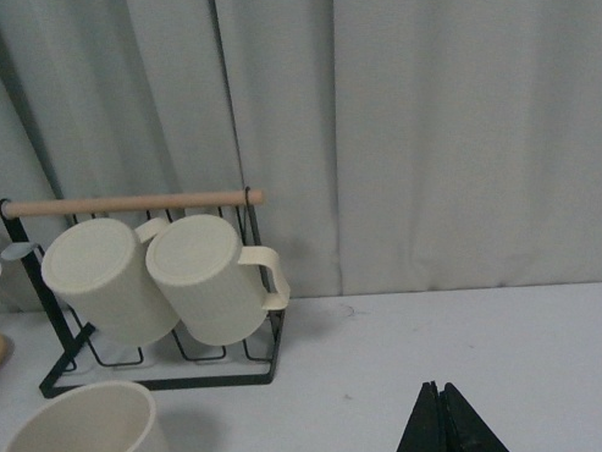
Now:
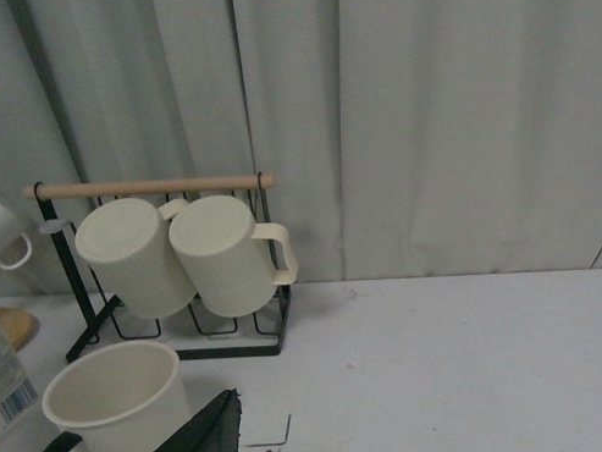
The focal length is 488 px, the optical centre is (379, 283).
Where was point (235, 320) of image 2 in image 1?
[223, 347]
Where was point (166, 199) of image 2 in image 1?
[147, 217]
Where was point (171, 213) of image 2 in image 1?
[149, 235]
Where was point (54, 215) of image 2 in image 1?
[23, 235]
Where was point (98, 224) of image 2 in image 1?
[67, 249]
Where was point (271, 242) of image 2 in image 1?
[260, 266]
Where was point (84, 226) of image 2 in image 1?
[52, 252]
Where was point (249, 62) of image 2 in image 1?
[234, 66]
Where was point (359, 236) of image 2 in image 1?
[357, 250]
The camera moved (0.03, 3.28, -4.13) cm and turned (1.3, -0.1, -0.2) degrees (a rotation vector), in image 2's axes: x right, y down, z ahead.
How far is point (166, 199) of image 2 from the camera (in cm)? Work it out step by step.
In image 1: (147, 217)
Lens distortion: small
Corrected for the turn = (147, 217) rotated by (-1.3, 0.1, 0.2) degrees = (149, 227)
Shift in y = 227 - 199 = 28 px
Pixels from centre = 227 - 283 = -56 px
Depth = (focal length * move down - pixels from centre * move ahead) / shift = (488 * 3.28 - (-56) * (-4.13)) / 28 = (1600.64 - 231.28) / 28 = 1369.36 / 28 = 48.9 cm
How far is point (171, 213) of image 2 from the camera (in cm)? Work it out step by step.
In image 1: (149, 235)
Lens distortion: small
Corrected for the turn = (149, 235) rotated by (-1.3, 0.1, 0.2) degrees = (151, 245)
Shift in y = 245 - 213 = 32 px
Pixels from centre = 245 - 283 = -38 px
Depth = (focal length * move down - pixels from centre * move ahead) / shift = (488 * 3.28 - (-38) * (-4.13)) / 32 = (1600.64 - 156.94) / 32 = 1443.7 / 32 = 45.1 cm
